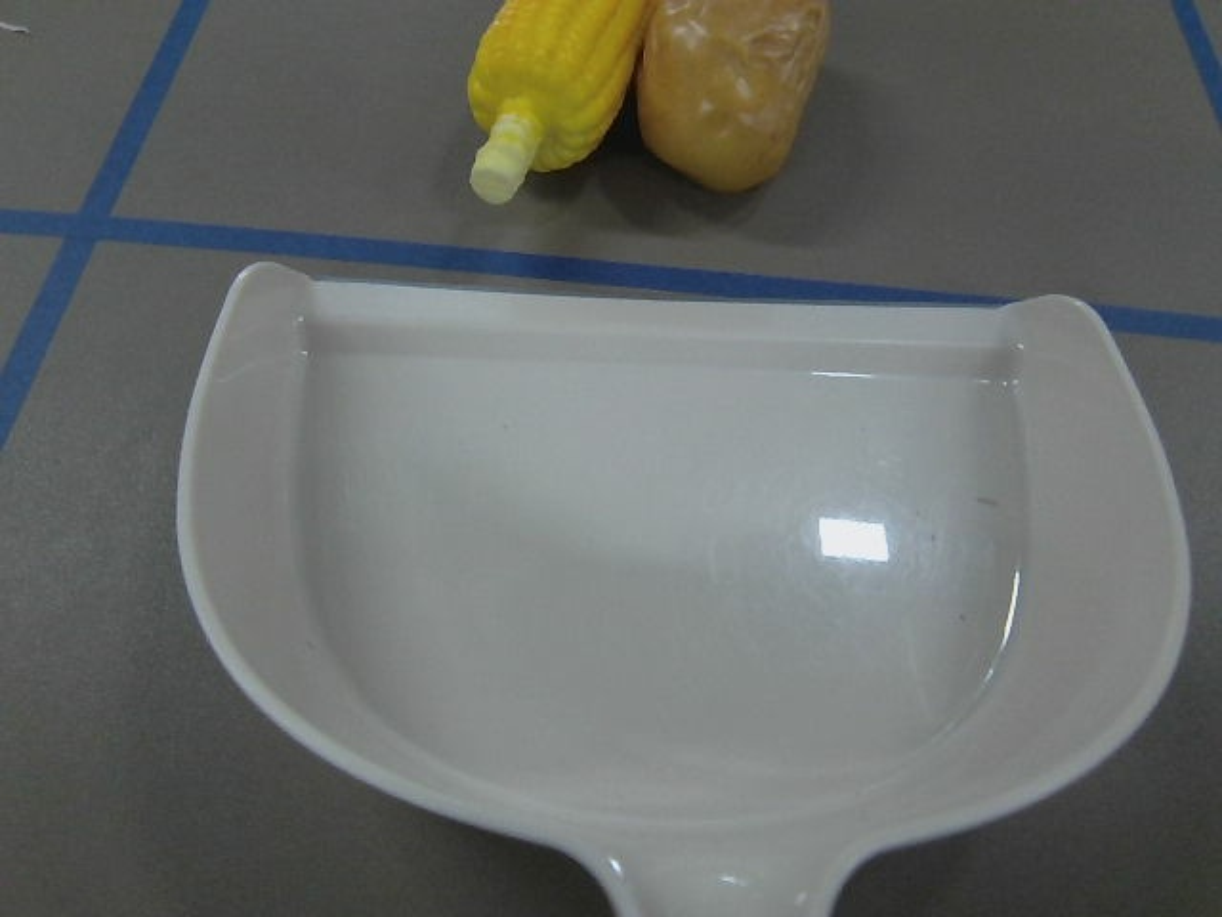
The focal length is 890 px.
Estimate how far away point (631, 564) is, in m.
0.235
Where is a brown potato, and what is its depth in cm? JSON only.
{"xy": [728, 71], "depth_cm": 28.0}
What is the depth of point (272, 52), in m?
0.329
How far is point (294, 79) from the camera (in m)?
0.322
